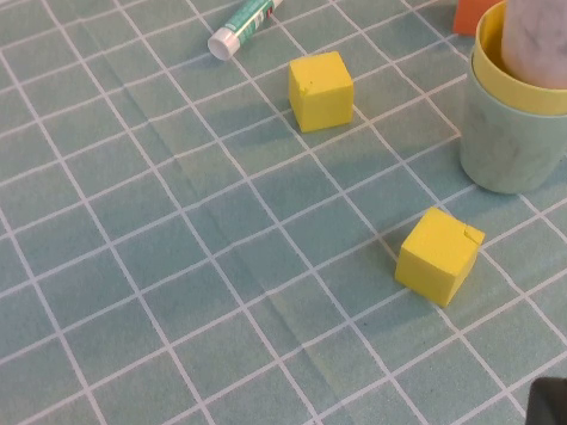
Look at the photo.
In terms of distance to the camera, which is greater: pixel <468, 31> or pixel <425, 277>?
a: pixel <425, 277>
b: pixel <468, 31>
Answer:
b
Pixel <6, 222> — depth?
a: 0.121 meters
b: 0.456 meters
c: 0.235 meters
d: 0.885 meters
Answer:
b
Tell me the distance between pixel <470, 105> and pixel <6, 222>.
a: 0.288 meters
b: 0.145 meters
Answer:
a
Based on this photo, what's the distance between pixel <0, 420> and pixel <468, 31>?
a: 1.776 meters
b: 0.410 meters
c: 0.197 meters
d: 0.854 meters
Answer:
b
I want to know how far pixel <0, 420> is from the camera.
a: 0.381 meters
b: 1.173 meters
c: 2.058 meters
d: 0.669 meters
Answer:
a
